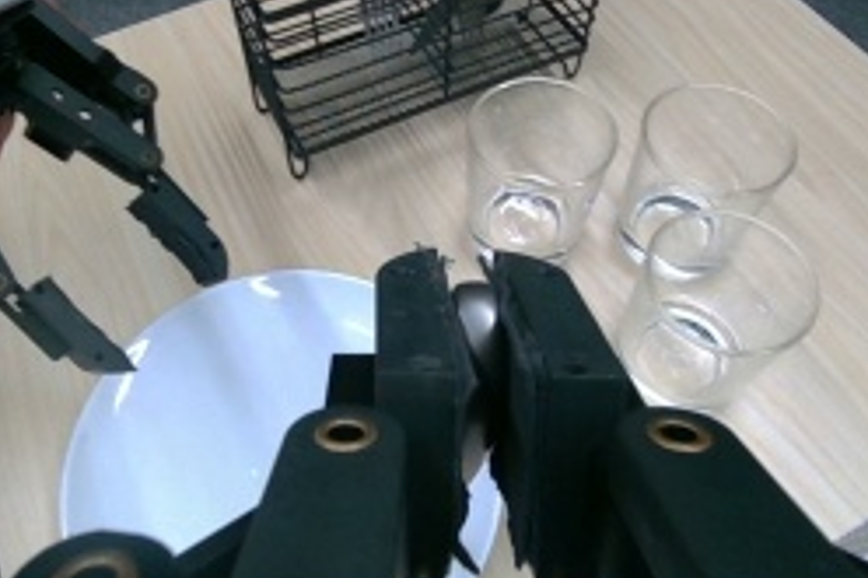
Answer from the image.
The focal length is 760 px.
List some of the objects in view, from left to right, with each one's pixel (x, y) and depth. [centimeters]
1. clear drinking glass: [540, 148], 42.8 cm
2. clear drinking glass: [701, 145], 41.1 cm
3. clear drinking glass: [715, 296], 38.9 cm

